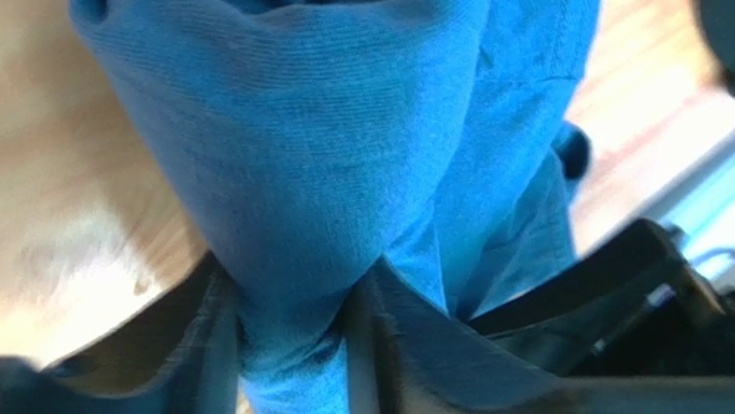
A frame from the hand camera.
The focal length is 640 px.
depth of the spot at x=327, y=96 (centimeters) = 10
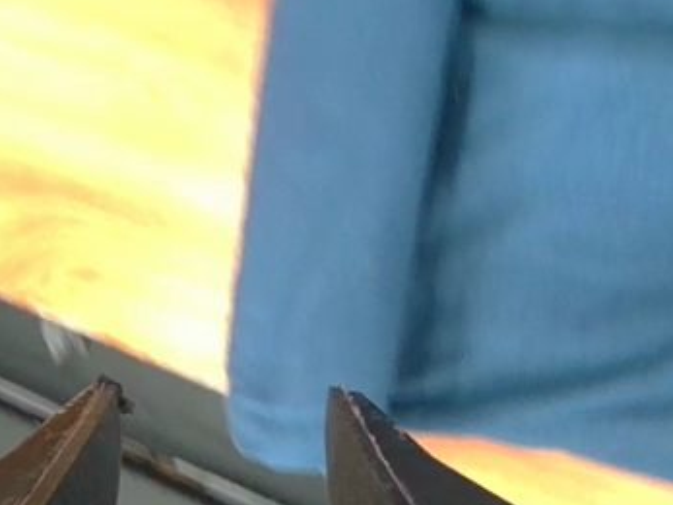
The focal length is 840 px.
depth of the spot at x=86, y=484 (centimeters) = 11
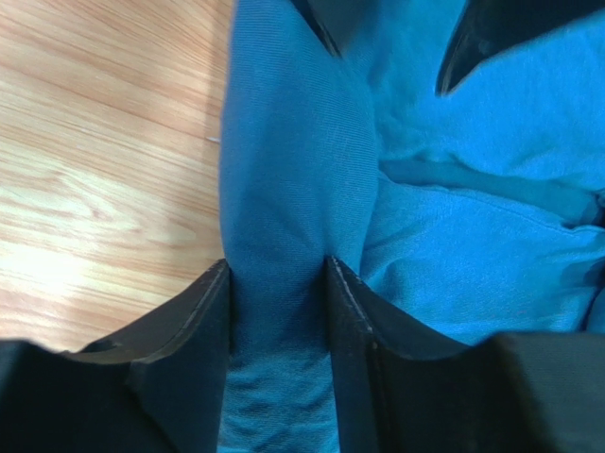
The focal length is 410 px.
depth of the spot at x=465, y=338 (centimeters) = 18
